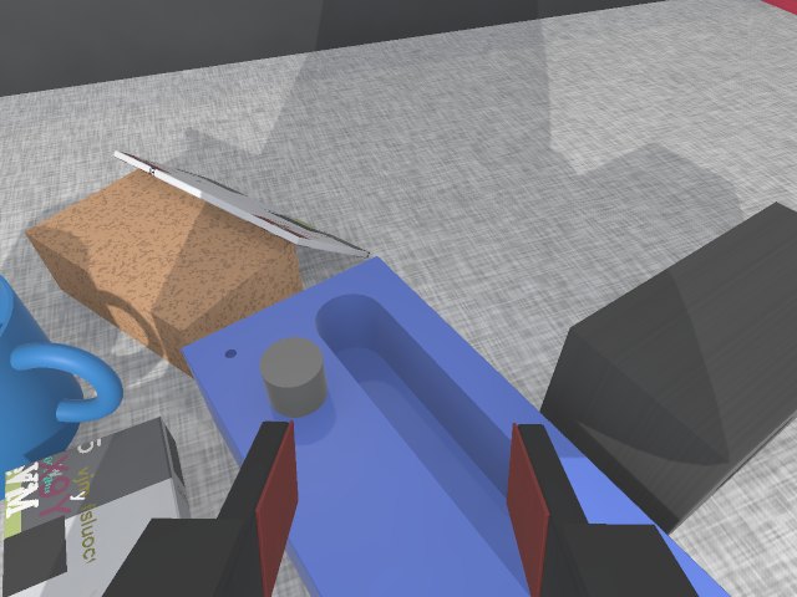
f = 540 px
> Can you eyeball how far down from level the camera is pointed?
roughly 46°
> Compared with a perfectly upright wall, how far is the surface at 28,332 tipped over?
roughly 0°
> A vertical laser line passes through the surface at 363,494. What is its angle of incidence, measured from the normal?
roughly 0°
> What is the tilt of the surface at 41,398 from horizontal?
roughly 89°
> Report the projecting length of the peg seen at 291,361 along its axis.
roughly 19 mm
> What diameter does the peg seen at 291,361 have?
roughly 21 mm
